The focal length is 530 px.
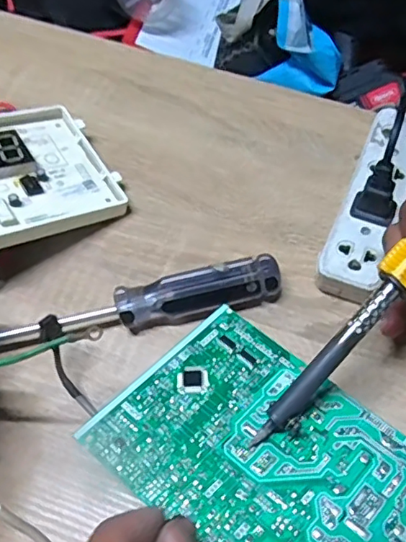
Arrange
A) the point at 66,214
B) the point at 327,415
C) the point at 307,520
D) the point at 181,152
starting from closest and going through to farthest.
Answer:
the point at 307,520
the point at 327,415
the point at 66,214
the point at 181,152

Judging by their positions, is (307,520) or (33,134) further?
(33,134)

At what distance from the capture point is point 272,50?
0.795 m

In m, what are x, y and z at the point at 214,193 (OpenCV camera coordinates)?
(0.011, -0.051, 0.396)

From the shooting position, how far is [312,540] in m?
0.228

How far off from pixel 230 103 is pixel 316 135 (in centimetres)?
7.1

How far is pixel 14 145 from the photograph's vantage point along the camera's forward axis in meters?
0.387

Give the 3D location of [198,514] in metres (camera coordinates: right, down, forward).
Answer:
(-0.003, 0.118, 0.239)

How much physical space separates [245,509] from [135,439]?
6.9cm

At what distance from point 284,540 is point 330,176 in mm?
258

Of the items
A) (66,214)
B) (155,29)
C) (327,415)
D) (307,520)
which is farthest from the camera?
(155,29)

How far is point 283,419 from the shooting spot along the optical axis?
25.5 cm

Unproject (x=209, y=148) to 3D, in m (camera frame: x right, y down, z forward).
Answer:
(0.008, -0.085, 0.418)

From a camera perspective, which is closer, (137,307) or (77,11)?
(137,307)

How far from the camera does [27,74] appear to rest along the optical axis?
46.9 cm

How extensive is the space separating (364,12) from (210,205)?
0.547 metres

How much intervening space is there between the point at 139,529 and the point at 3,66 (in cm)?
40.9

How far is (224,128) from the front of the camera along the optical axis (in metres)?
0.426

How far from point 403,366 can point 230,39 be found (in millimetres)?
642

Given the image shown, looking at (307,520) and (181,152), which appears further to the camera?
(181,152)

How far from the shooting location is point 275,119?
0.424 meters

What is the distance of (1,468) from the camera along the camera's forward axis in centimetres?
31.0

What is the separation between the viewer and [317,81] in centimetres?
77.2
